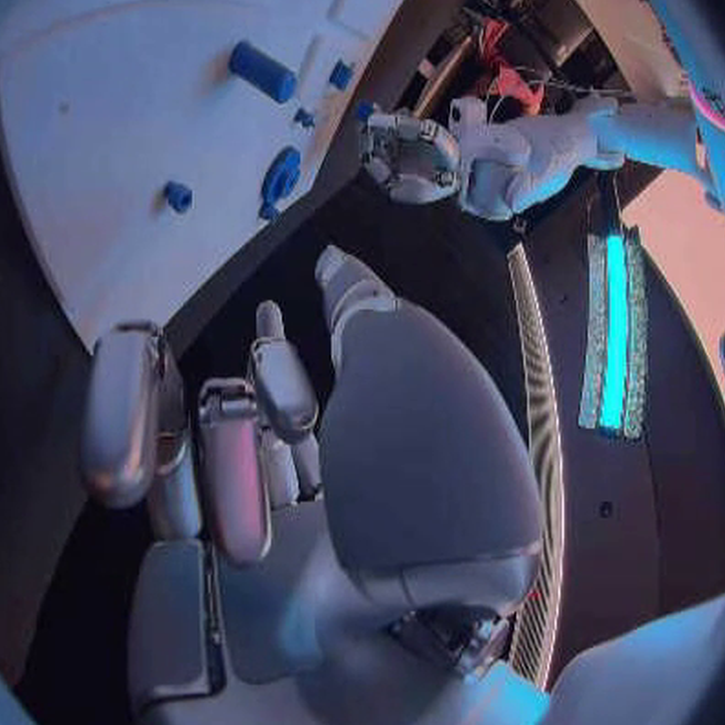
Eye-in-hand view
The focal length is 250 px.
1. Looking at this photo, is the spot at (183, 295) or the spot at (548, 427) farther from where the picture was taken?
spot at (548, 427)
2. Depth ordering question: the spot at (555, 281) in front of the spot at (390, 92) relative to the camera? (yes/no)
No
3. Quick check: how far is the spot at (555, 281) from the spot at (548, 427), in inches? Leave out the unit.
41.5
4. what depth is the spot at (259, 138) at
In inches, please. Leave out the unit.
6.6
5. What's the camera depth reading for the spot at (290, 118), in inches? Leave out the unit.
7.6
